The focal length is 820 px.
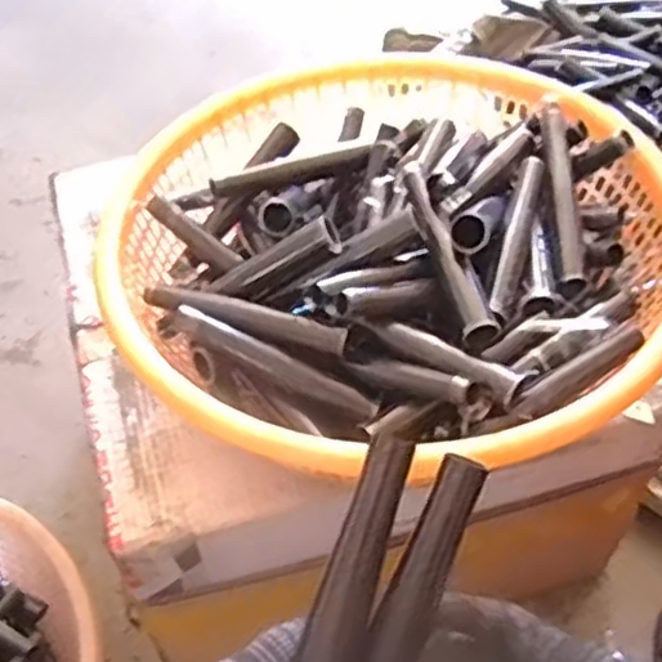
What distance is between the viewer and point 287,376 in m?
0.553

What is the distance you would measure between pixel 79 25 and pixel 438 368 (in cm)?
116.9

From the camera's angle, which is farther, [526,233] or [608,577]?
[608,577]

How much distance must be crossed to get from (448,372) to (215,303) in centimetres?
16.4

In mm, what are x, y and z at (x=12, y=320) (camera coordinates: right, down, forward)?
(-427, -10, 1092)

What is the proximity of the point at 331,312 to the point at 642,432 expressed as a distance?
0.883 ft

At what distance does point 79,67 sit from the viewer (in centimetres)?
141.1

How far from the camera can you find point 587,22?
1.431 metres

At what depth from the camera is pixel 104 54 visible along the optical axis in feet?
4.687

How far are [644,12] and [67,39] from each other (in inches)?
36.78

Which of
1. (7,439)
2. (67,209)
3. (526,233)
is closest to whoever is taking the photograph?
(526,233)

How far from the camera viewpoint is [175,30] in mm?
1453

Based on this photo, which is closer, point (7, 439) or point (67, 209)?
point (67, 209)

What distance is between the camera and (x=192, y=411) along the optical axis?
0.485 meters

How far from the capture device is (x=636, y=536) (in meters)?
0.859

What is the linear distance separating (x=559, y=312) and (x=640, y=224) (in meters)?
0.113

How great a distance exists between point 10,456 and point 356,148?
1.859 feet

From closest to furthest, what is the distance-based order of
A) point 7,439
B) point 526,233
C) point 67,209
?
1. point 526,233
2. point 67,209
3. point 7,439

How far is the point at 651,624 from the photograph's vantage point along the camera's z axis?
30.82 inches

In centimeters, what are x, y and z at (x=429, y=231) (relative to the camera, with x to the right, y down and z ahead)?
(6.6, -6.4, 57.5)

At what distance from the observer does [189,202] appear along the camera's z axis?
2.122 ft

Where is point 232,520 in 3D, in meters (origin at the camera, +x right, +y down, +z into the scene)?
(-0.071, 0.137, 0.571)
